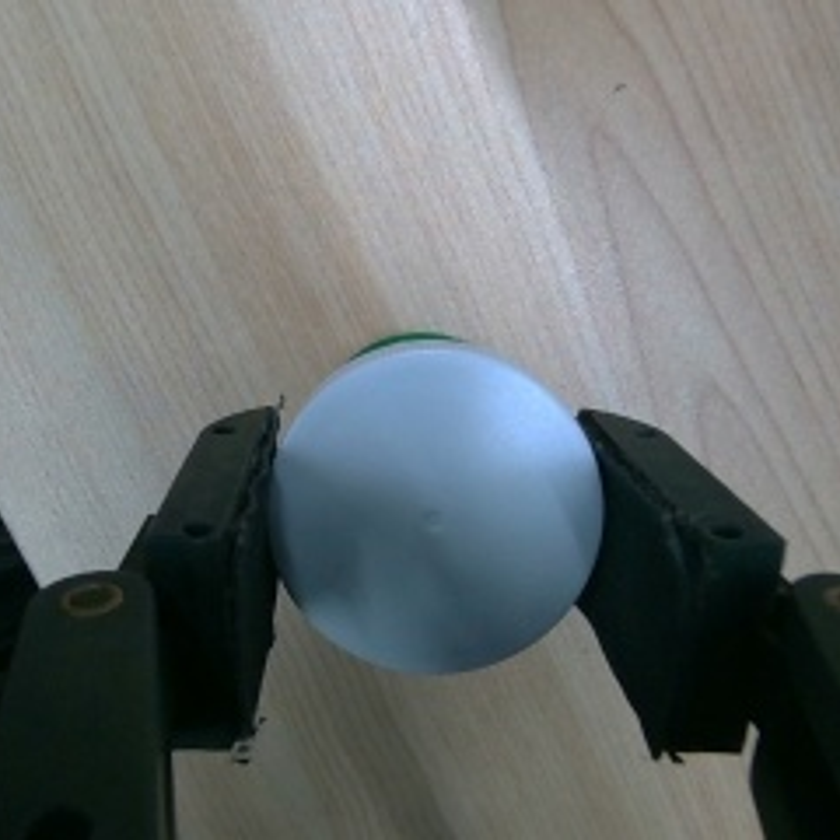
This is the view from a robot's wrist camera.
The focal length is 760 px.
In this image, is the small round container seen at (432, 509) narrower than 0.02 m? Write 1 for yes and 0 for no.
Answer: 0
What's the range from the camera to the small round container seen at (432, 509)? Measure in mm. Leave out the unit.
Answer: 82
